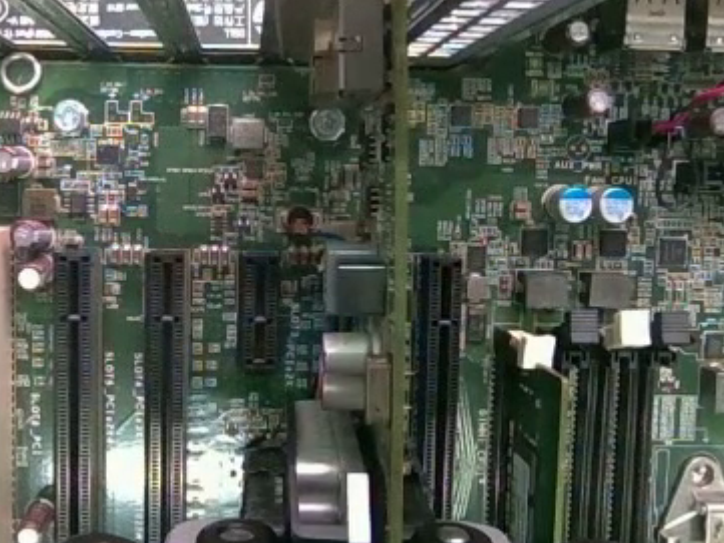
Distance of the circuit board near (x=205, y=157) from camera < 24 cm? Format: JSON
Answer: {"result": true}
Using depth, how far is the motherboard near (x=223, y=259) from the point at (x=450, y=507) (cm)? No need to be exact. Format: JSON
Answer: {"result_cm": 8}
what depth is the motherboard near (x=223, y=259) at
[cm] No need to be exact. Format: JSON
Answer: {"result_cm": 18}
